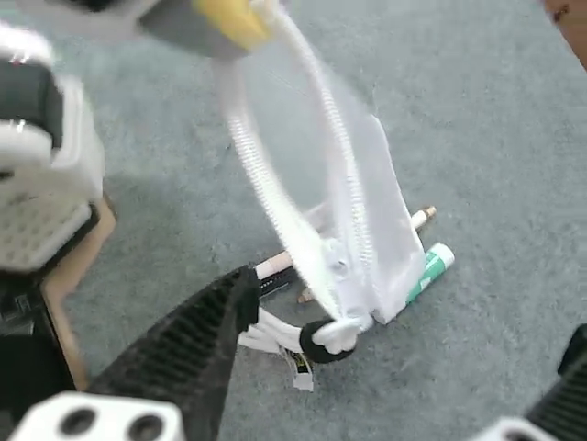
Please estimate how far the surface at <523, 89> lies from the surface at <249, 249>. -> Estimated: 31.5 centimeters.
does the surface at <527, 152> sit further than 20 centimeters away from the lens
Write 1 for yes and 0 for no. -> 1
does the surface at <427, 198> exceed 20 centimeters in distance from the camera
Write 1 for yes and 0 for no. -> 1
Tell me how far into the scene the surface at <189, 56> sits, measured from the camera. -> 33.5 centimeters.
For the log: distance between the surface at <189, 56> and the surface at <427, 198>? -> Estimated: 22.8 centimeters.
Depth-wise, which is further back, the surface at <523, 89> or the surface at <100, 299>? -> The surface at <523, 89> lies farther out.
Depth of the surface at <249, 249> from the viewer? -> Estimated at 30.7 centimeters.
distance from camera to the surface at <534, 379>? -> Maybe 33.1 centimeters.
